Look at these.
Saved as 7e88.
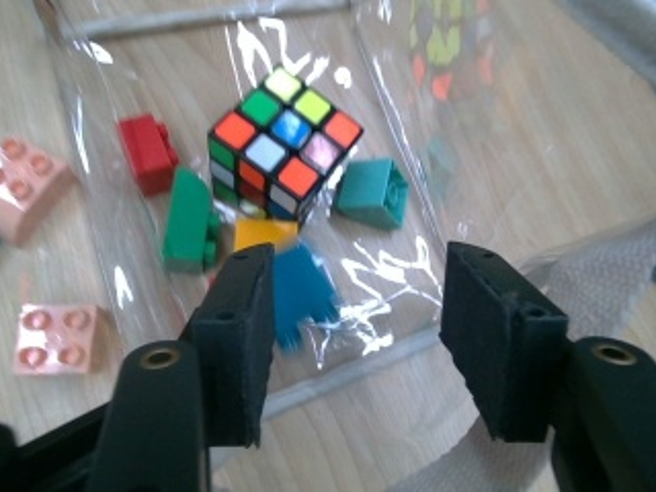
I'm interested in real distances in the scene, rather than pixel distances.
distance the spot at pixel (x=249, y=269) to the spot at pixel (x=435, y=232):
21.2 centimeters
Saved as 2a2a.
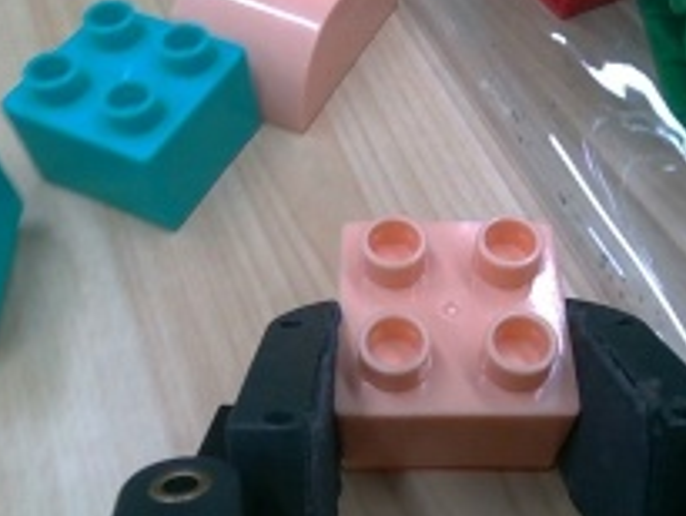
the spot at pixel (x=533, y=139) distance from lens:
14.4 centimeters
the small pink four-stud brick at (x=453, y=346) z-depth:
8.3 centimeters
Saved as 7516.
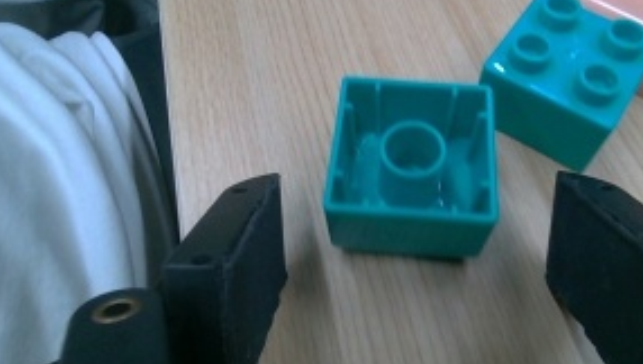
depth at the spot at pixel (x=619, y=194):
7.4 centimeters
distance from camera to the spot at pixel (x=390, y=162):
9.3 centimeters
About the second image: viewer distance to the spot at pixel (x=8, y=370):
12.1 centimeters
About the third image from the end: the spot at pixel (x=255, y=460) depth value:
22.5 centimeters
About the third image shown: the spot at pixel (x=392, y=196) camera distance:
9.7 centimeters
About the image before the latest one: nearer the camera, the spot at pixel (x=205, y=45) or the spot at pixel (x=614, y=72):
the spot at pixel (x=205, y=45)
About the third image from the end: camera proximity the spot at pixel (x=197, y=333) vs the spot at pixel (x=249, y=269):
the spot at pixel (x=197, y=333)
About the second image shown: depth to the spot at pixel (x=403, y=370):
7.8 centimeters
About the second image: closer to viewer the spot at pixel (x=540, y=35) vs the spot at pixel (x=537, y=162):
the spot at pixel (x=537, y=162)
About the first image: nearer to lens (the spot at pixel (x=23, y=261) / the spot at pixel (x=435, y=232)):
the spot at pixel (x=23, y=261)
